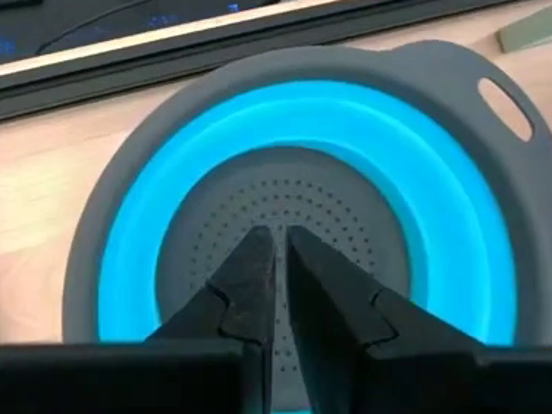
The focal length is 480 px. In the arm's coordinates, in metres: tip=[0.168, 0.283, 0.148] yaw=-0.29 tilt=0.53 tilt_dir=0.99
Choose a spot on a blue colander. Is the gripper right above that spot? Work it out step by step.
Blue colander: at (197, 197)
Going straight down, the gripper lands at: (206, 237)
Error right in the picture: about -0.005 m
Error up in the picture: about 0.021 m
Picture right, in the arm's axes = (cos(yaw), sin(yaw)) = (cos(-0.29), sin(-0.29)) = (0.958, -0.286)
Picture up, in the arm's axes = (-sin(yaw), cos(yaw)) = (0.286, 0.958)
Move = error right * picture right + error up * picture up = -0.005 * (0.958, -0.286) + 0.021 * (0.286, 0.958) = (0.001, 0.022) m
Target = tip + move = (0.168, 0.283) + (0.001, 0.022) = (0.169, 0.305) m
Length of the move = sqrt(0.001^2 + 0.022^2) = 0.022 m
Lined up (within 0.02 m)? 0.022 >= 0.02, so no
